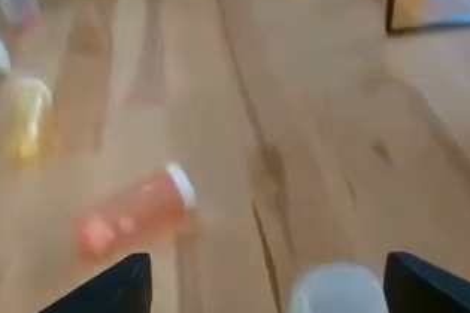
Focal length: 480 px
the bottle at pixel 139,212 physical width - 2.6cm
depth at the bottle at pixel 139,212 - 25.3cm
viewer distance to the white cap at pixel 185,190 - 25.5cm
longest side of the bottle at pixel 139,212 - 6.5cm
